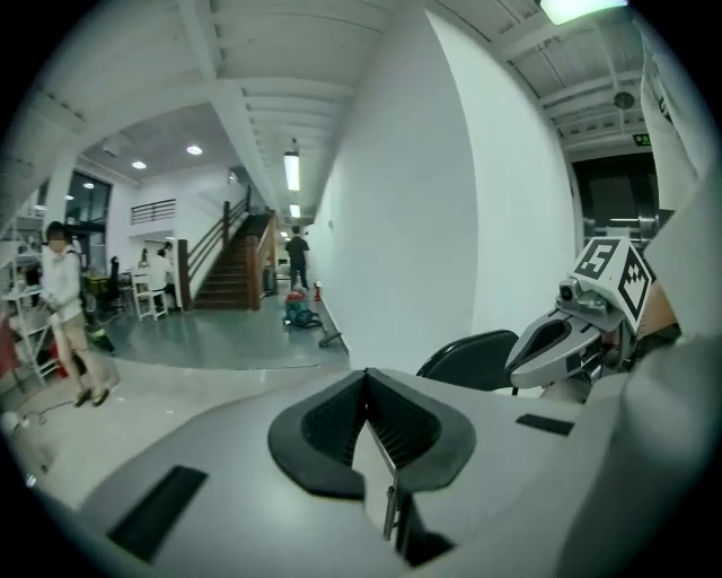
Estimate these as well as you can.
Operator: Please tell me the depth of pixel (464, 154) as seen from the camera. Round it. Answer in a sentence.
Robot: It's about 0.3 m away.
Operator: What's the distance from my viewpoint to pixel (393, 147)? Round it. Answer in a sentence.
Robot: I'd estimate 0.6 m.
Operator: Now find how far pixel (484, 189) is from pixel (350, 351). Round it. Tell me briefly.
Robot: Best guess: 1.4 m.
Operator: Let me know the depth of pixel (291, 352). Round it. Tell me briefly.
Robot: Somewhere near 1.5 m.
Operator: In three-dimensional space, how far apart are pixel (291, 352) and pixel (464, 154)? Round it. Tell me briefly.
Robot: Approximately 1.8 m.
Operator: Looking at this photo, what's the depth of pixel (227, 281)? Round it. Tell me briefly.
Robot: Depth: 3.1 m.
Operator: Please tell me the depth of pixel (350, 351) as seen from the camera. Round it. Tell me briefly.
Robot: Roughly 1.4 m.
